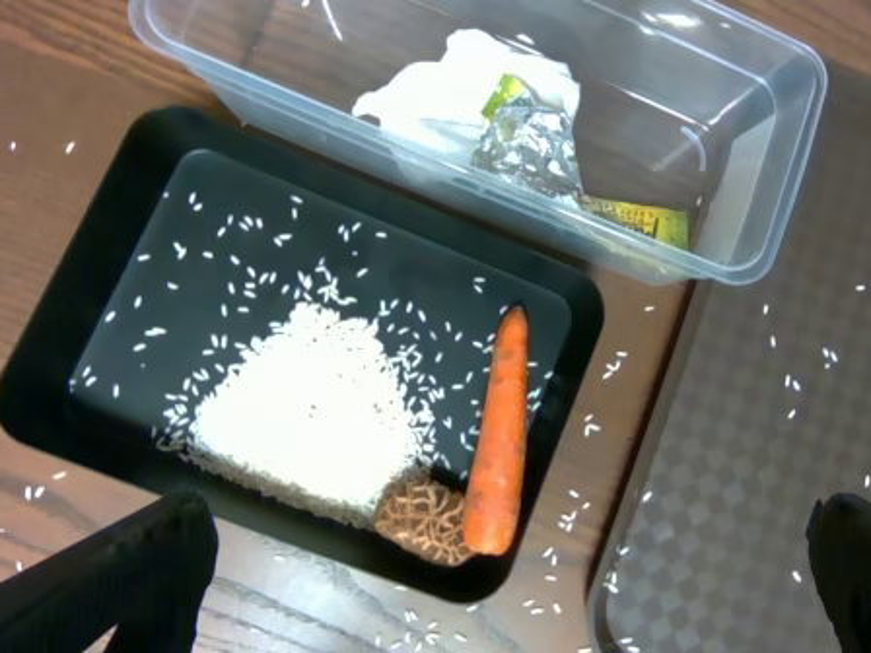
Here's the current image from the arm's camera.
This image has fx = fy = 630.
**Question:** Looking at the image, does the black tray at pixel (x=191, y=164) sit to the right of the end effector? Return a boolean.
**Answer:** false

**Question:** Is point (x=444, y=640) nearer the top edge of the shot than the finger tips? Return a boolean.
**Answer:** False.

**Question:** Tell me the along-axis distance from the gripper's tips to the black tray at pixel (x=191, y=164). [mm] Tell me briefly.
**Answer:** About 291 millimeters, forward only.

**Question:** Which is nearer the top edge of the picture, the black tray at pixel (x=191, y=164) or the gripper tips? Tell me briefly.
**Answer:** The black tray at pixel (x=191, y=164) is closer to the top edge than the gripper tips.

